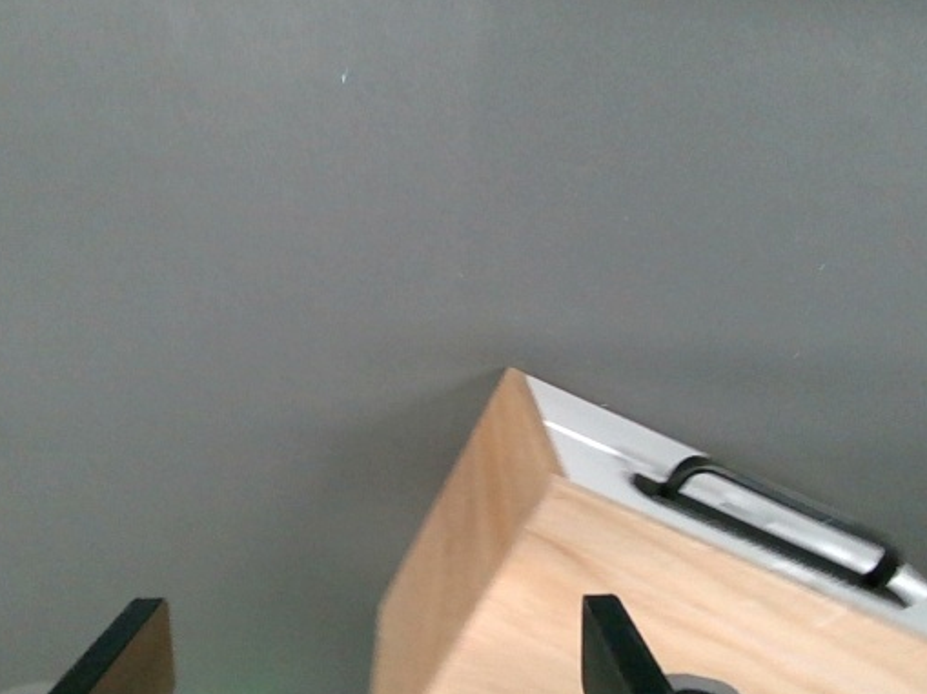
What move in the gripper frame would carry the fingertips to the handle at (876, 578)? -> Right 306 millimeters; down 95 millimeters; forward 286 millimeters
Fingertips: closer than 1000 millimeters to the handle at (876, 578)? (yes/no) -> Yes
